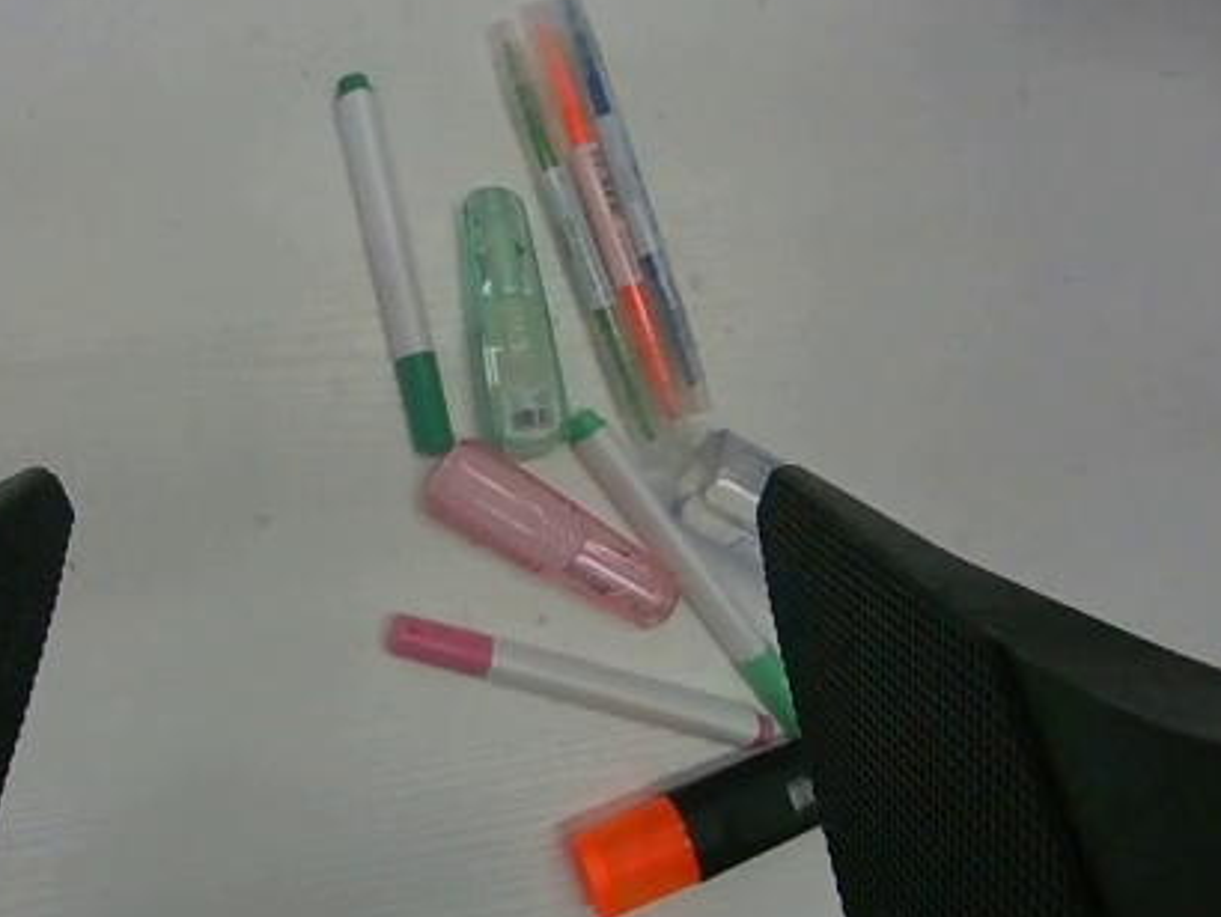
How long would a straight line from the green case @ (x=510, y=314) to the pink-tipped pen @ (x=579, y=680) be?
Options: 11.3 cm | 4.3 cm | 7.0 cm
11.3 cm
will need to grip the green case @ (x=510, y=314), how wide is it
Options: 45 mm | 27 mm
27 mm
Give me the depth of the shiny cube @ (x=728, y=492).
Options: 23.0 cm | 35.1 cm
35.1 cm
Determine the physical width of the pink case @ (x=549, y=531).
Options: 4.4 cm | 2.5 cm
2.5 cm
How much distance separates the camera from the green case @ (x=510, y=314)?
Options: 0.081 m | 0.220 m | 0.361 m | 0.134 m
0.361 m
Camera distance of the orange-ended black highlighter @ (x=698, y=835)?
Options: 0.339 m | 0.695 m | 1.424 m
0.339 m
